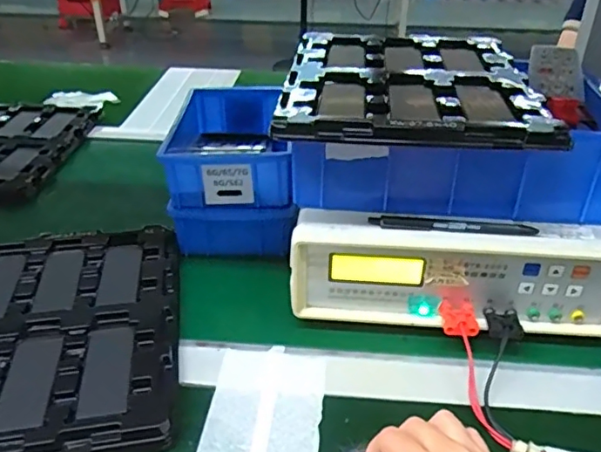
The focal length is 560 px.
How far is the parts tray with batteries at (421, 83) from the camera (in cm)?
51.5
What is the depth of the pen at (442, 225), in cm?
47.0
